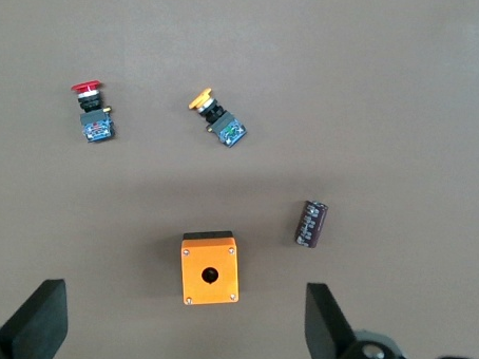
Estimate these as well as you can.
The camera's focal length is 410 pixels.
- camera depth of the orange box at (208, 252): 0.531 m.
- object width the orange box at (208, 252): 0.072 m.
